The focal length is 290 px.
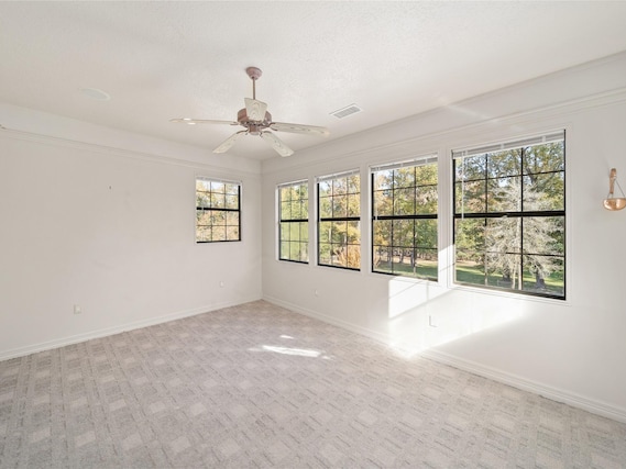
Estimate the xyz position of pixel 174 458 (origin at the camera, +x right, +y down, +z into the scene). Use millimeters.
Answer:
(-877, 1418, 1802)

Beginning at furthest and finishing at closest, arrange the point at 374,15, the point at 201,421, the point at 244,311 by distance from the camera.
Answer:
1. the point at 244,311
2. the point at 201,421
3. the point at 374,15

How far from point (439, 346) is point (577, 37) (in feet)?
9.50

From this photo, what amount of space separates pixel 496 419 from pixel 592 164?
2148 millimetres

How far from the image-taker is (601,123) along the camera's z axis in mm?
2316

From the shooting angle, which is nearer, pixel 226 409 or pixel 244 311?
pixel 226 409

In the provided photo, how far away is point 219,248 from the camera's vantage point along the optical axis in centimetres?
505

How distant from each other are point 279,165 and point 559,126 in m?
3.83

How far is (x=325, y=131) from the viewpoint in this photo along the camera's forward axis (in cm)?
230

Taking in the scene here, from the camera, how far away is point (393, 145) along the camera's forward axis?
142 inches

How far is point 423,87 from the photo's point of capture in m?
2.71

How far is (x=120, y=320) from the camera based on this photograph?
394 centimetres

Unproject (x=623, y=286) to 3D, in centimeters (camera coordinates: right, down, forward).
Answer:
(237, 39, 224)

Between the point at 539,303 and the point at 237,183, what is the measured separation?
464 centimetres

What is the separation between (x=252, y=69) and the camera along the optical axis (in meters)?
2.34

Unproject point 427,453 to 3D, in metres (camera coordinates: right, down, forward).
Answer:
(0.75, 1.43, 1.89)

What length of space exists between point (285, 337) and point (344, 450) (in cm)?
197

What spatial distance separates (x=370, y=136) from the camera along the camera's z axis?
3.84 m

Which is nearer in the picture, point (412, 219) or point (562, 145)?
point (562, 145)

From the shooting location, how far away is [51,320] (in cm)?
341

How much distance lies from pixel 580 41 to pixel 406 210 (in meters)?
2.00

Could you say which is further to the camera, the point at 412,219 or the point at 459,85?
the point at 412,219

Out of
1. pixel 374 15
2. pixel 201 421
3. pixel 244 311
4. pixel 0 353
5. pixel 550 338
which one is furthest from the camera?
pixel 244 311
